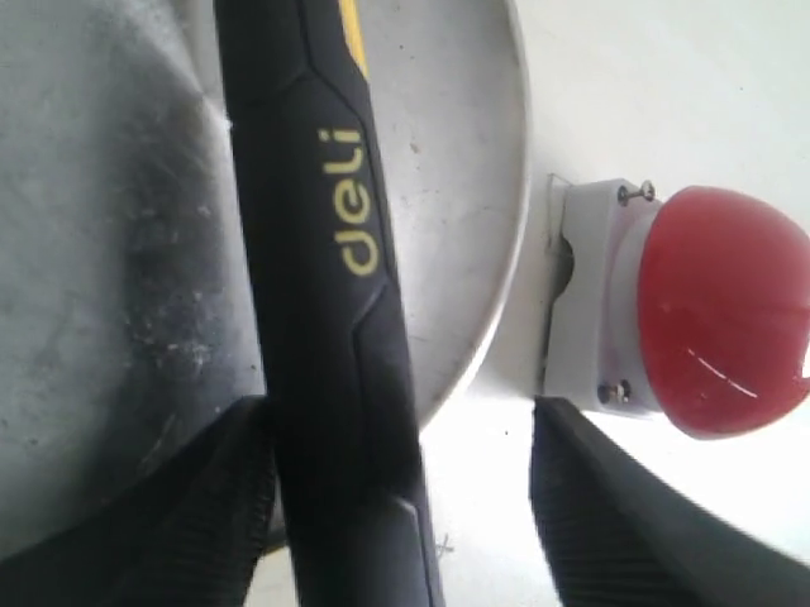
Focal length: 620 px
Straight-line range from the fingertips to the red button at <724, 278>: thirteen centimetres.
